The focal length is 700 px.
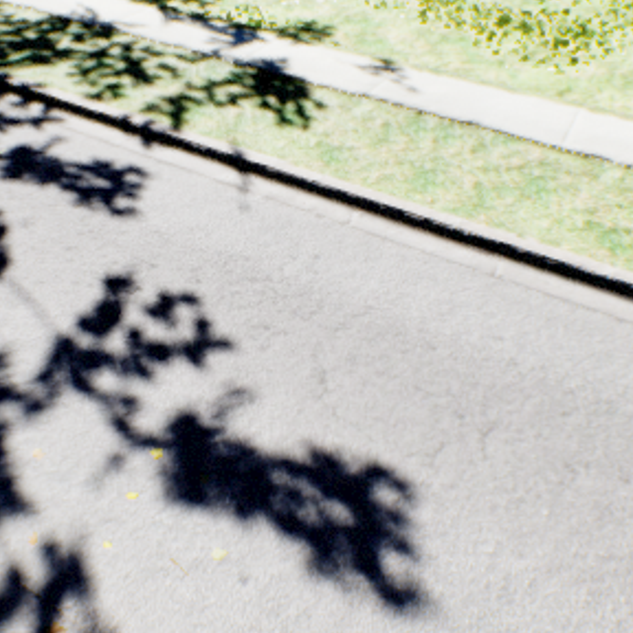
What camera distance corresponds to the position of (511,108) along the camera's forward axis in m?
8.41

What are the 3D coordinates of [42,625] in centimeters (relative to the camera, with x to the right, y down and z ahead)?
(-136, 152, 342)

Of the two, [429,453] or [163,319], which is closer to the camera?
[429,453]

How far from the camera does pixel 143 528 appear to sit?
3883 mm

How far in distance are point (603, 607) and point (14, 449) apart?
3384 mm

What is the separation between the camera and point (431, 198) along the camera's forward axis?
6.68 meters

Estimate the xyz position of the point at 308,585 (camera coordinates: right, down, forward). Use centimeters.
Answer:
(-6, 140, 377)

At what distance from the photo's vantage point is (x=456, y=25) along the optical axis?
10789 millimetres

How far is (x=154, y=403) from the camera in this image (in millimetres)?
4560

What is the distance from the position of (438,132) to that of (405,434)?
422 cm

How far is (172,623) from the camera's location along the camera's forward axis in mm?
3525

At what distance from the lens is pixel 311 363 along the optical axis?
5013 millimetres

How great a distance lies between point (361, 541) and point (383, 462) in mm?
576

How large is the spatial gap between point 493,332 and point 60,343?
320 cm

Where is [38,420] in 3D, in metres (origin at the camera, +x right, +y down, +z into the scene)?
(-1.78, 0.66, 4.33)

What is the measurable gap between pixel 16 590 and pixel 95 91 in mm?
5992

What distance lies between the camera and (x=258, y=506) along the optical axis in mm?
4087

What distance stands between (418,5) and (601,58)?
297 cm

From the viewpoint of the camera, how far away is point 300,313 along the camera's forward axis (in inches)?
213

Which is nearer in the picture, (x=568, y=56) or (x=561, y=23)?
(x=568, y=56)

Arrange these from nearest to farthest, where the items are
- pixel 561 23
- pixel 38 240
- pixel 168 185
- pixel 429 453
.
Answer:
pixel 429 453, pixel 38 240, pixel 168 185, pixel 561 23

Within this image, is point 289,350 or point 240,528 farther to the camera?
point 289,350

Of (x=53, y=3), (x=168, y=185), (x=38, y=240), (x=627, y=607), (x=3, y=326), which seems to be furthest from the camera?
(x=53, y=3)
